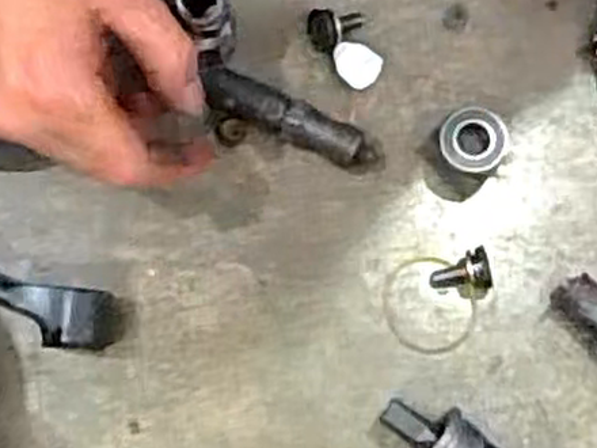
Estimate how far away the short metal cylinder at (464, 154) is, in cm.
46.4
